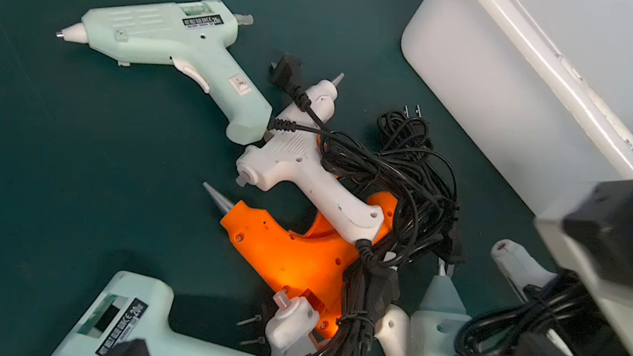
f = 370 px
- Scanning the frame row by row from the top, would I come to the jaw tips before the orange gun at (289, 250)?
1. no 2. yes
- 1. no
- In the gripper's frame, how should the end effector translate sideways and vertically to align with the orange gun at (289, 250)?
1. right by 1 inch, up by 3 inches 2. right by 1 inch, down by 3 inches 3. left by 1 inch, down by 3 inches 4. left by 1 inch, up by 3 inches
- 3. left by 1 inch, down by 3 inches
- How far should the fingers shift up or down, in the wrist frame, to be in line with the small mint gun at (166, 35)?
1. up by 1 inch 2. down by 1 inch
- 1. up by 1 inch
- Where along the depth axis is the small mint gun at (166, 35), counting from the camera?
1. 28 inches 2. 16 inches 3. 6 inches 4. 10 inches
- 4. 10 inches
